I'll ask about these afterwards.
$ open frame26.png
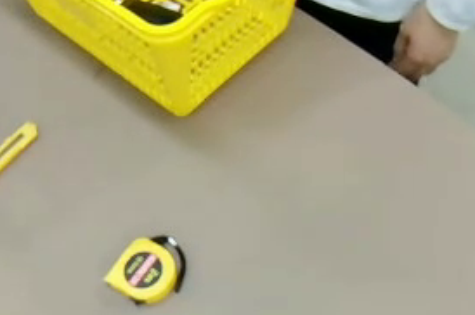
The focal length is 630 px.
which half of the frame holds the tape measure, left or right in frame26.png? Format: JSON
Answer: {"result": "left"}
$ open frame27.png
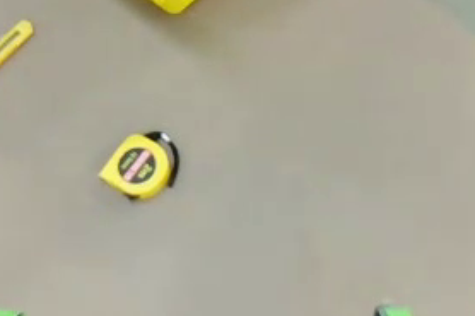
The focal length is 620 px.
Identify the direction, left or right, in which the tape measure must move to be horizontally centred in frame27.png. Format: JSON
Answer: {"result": "right"}
